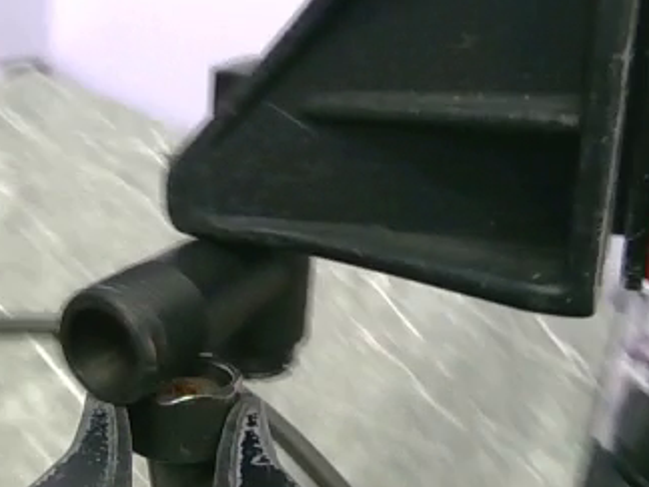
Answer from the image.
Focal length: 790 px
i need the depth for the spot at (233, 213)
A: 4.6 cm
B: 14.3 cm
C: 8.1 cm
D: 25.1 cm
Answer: B
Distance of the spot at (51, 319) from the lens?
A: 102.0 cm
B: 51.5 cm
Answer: B
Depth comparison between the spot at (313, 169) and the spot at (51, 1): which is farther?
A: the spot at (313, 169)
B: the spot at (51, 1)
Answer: B
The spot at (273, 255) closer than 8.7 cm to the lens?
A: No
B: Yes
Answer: A
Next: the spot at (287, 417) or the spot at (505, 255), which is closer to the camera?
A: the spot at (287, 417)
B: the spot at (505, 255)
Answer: B
